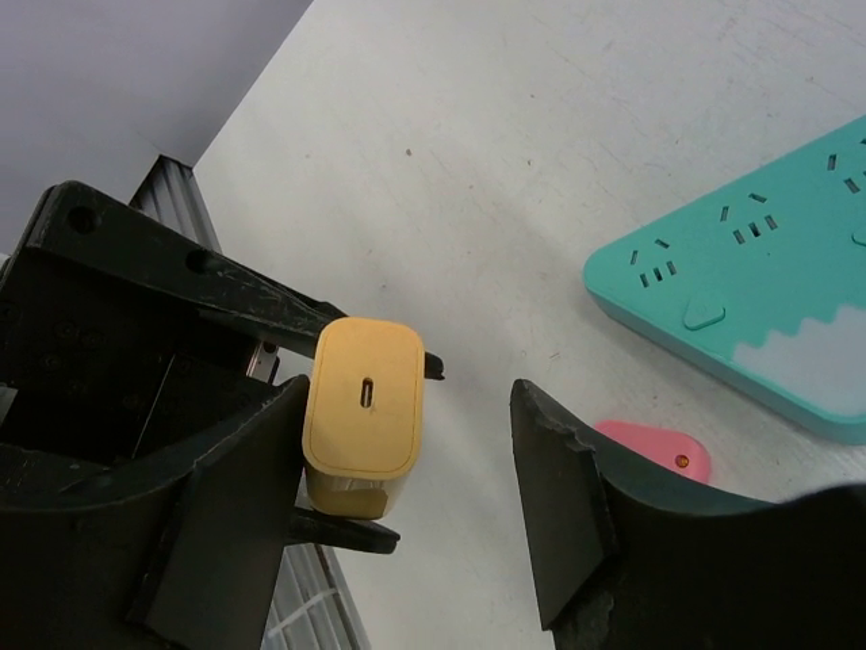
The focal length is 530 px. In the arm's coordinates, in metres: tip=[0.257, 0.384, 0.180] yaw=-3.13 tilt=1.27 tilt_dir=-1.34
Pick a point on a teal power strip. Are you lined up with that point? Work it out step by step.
Teal power strip: at (744, 280)
Spot straight below the gripper: (410, 391)
Offset right in the picture ≈ 0.081 m
Offset up in the picture ≈ 0.057 m
Picture right, in the arm's axes = (cos(yaw), sin(yaw)) = (cos(-3.13), sin(-3.13)) = (-1.000, -0.012)
Picture up, in the arm's axes = (-sin(yaw), cos(yaw)) = (0.012, -1.000)
Move = offset right × picture right + offset up × picture up = 0.081 × (-1.000, -0.012) + 0.057 × (0.012, -1.000) = (-0.080, -0.058) m
Goal = tip + move = (0.257, 0.384) + (-0.080, -0.058) = (0.177, 0.326) m
Length of the move = √((-0.080)² + (-0.058)²) = 0.099 m
Lined up (within 0.02 m)? 0.099 ≥ 0.02, so no
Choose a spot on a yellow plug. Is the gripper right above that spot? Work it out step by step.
Yellow plug: at (361, 425)
Spot straight below the gripper: (410, 391)
Offset right in the picture ≈ 0.004 m
Offset up in the picture ≈ -0.012 m
Picture right, in the arm's axes = (cos(yaw), sin(yaw)) = (cos(-3.13), sin(-3.13)) = (-1.000, -0.012)
Picture up, in the arm's axes = (-sin(yaw), cos(yaw)) = (0.012, -1.000)
Move = offset right × picture right + offset up × picture up = 0.004 × (-1.000, -0.012) + (-0.012) × (0.012, -1.000) = (-0.004, 0.012) m
Goal = tip + move = (0.257, 0.384) + (-0.004, 0.012) = (0.253, 0.396) m
Length of the move = √((-0.004)² + 0.012²) = 0.013 m
Lined up (within 0.02 m)? 0.013 < 0.02, so yes
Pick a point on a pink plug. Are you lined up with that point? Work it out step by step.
Pink plug: at (669, 447)
Spot straight below the gripper: (410, 391)
Offset right in the picture ≈ 0.038 m
Offset up in the picture ≈ -0.004 m
Picture right, in the arm's axes = (cos(yaw), sin(yaw)) = (cos(-3.13), sin(-3.13)) = (-1.000, -0.012)
Picture up, in the arm's axes = (-sin(yaw), cos(yaw)) = (0.012, -1.000)
Move = offset right × picture right + offset up × picture up = 0.038 × (-1.000, -0.012) + (-0.004) × (0.012, -1.000) = (-0.038, 0.004) m
Goal = tip + move = (0.257, 0.384) + (-0.038, 0.004) = (0.219, 0.388) m
Length of the move = √((-0.038)² + 0.004²) = 0.038 m
Lined up (within 0.02 m)? 0.038 ≥ 0.02, so no
